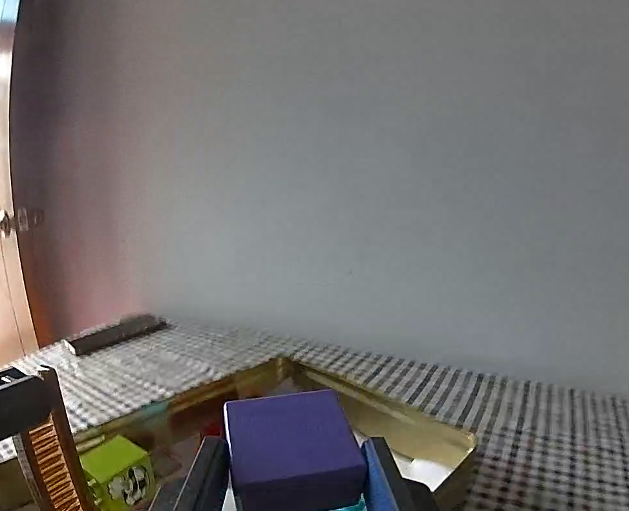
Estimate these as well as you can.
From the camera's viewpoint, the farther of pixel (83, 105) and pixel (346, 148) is pixel (83, 105).
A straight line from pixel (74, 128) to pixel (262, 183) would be 51.0 centimetres long.
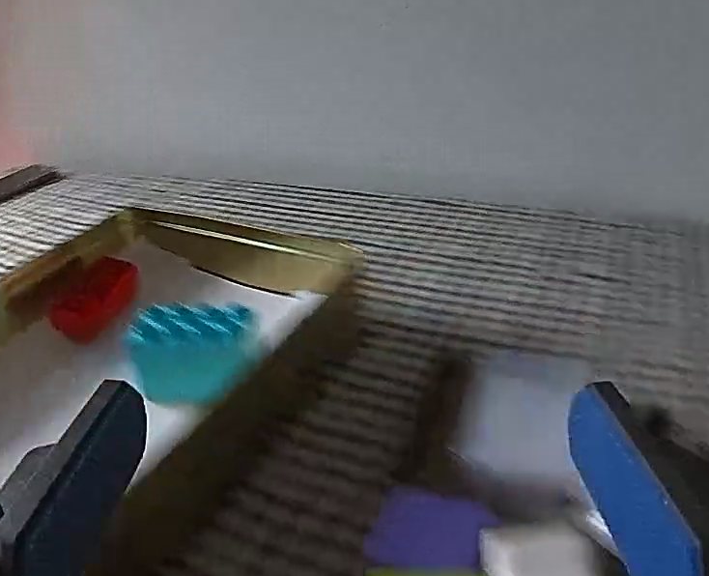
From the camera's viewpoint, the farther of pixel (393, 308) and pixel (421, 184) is pixel (421, 184).
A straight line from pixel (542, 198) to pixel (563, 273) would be 12.5 centimetres long.
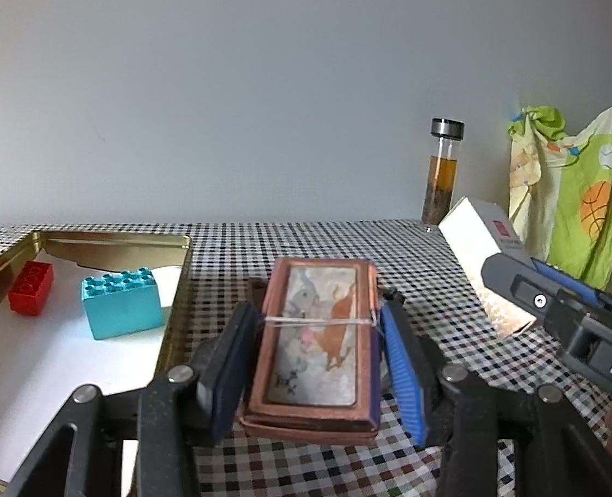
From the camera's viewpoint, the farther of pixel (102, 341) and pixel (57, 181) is pixel (57, 181).
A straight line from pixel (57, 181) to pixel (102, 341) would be 38.7 centimetres long.
